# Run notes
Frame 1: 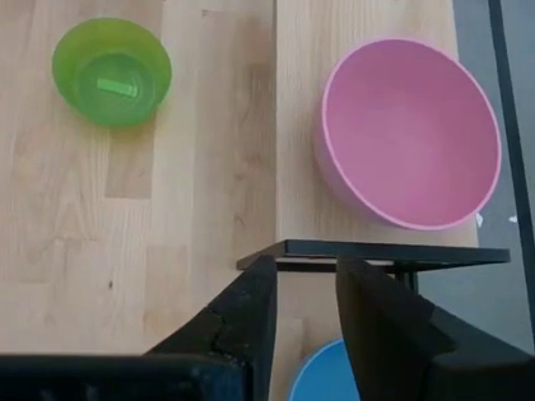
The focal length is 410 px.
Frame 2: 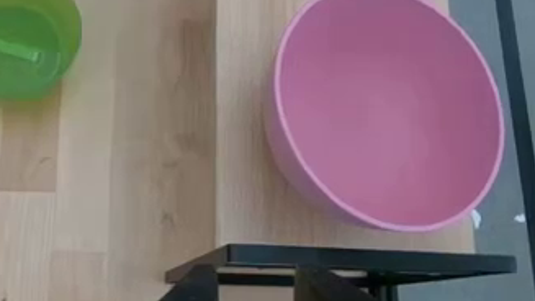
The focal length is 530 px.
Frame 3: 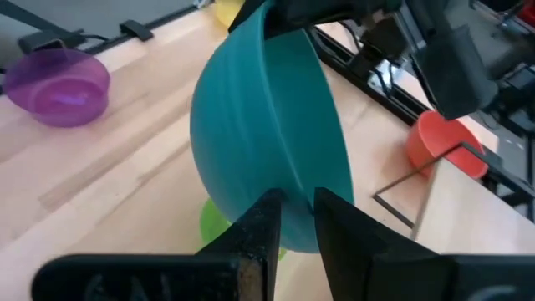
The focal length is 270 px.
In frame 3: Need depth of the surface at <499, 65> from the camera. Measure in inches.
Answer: The camera is 91.6 inches from the surface at <499, 65>.
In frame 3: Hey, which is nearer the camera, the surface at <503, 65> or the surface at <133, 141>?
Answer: The surface at <133, 141> is the nearer one.
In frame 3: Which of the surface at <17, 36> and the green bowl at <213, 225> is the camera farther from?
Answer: the surface at <17, 36>
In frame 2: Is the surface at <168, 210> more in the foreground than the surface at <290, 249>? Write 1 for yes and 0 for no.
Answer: 0
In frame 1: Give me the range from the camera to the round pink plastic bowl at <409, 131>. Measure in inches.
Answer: That's 14.3 inches.
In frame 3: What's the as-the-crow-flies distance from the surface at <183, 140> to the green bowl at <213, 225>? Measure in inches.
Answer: Roughly 5.6 inches in a straight line.
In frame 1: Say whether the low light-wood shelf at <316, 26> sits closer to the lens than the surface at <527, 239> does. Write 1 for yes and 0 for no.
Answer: 1
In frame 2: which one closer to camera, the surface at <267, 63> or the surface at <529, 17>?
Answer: Looks like the surface at <267, 63>.
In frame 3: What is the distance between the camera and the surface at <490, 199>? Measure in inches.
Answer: 13.5 inches, roughly.
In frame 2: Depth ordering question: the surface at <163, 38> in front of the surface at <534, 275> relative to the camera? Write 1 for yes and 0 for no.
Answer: 1
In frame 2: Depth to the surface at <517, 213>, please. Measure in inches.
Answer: 67.6 inches or so.
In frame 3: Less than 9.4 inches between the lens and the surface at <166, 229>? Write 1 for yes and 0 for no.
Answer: 0
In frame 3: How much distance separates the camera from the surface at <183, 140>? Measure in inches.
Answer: About 16.6 inches.
